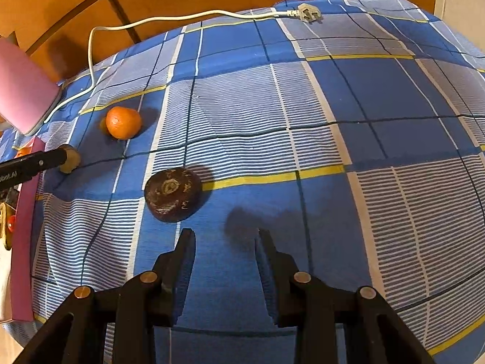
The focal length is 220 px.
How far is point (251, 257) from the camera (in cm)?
13.7
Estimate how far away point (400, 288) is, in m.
0.09
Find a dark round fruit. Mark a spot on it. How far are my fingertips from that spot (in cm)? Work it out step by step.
Where the fingertips would meet: at (227, 236), depth ≈ 12.9 cm
Dark round fruit: at (173, 194), depth ≈ 15.5 cm
Forward = object depth − fingertip depth = 15.5 − 12.9 = 2.6 cm
Right of the fingertips ≈ -3.8 cm
Down from the fingertips ≈ -2.3 cm
Distance = √(forward² + right² + down²) = √(2.6² + (-3.8)² + (-2.3)²) = 5.1 cm
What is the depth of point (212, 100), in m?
0.23
